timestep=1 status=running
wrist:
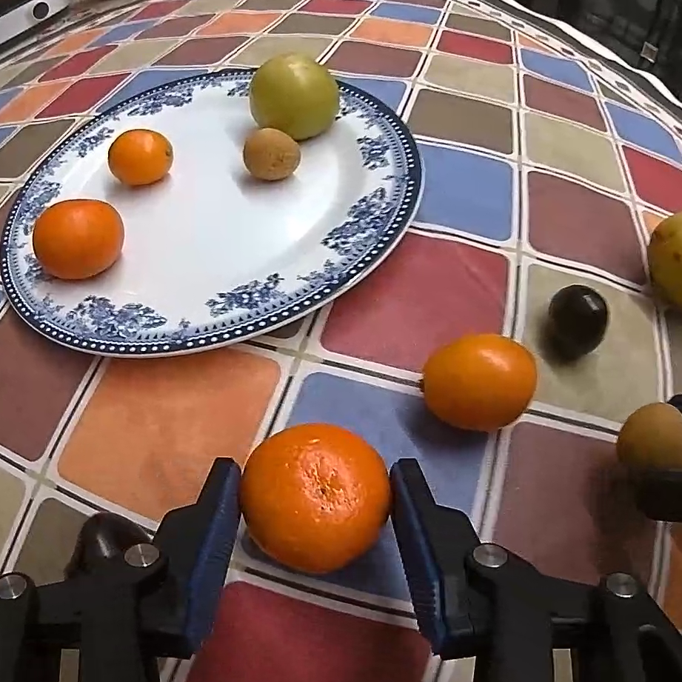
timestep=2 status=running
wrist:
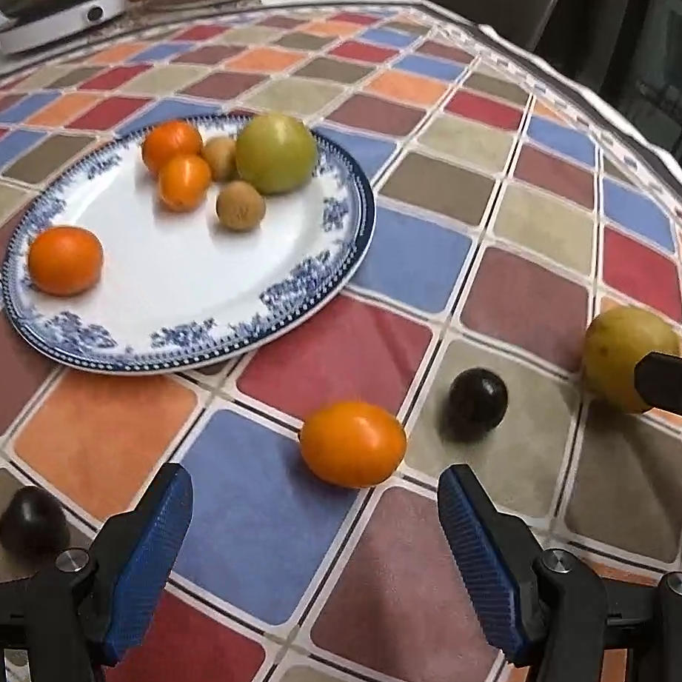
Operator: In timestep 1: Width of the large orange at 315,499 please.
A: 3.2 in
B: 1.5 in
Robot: B: 1.5 in
